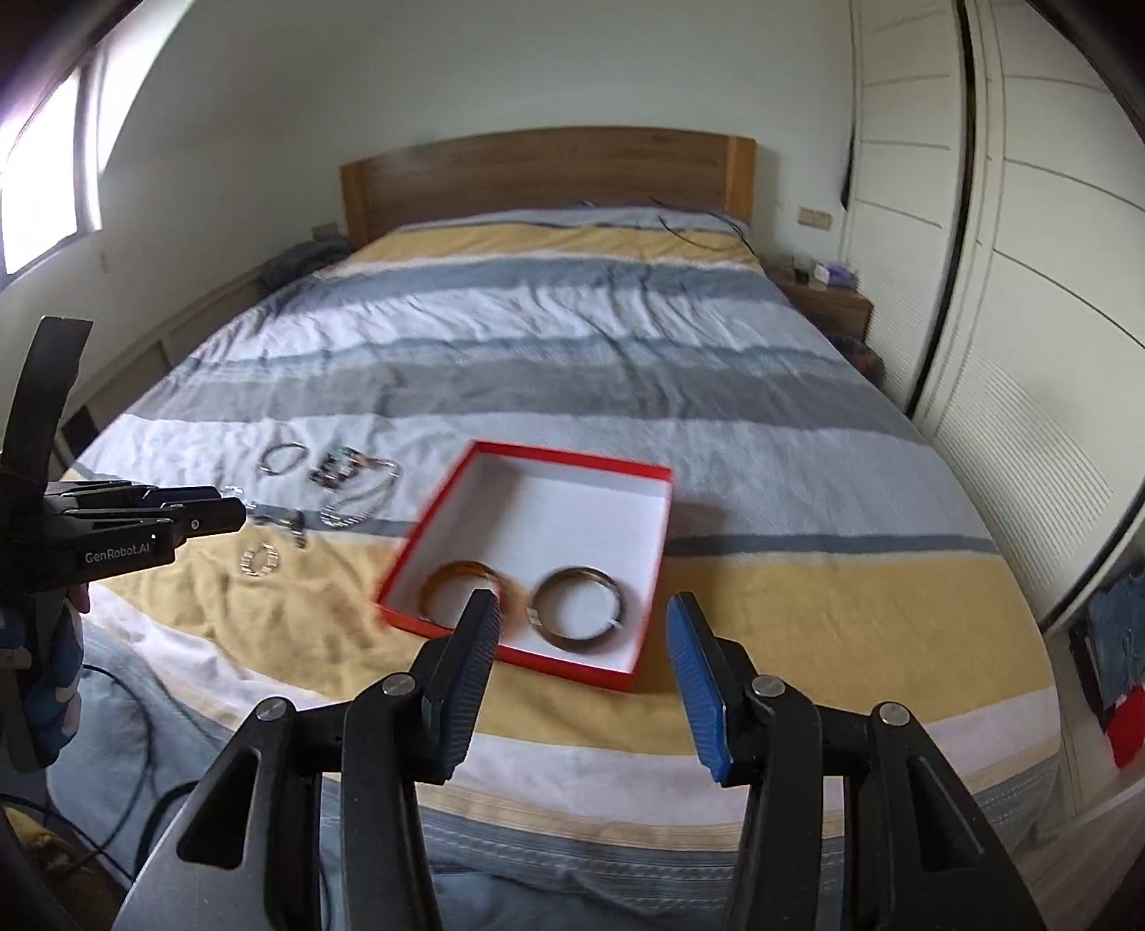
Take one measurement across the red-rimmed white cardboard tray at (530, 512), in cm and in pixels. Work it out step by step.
True size: about 21.2 cm
Opposite edges: (418, 524), (656, 582)
Size in the image = sqrt((656 - 418)^2 + (582 - 524)^2) = 245 px
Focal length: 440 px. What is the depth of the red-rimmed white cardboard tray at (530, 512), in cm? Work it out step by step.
Depth = focal length * true size / size in the image = 440 * 21.2 / 245 = 38.1 cm
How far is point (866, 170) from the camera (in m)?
1.206
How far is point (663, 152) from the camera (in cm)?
138.4
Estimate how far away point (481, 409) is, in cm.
54.9
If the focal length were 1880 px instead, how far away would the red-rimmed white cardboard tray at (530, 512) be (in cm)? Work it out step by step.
Depth = focal length * true size / size in the image = 1880 * 21.2 / 245 = 162.7 cm
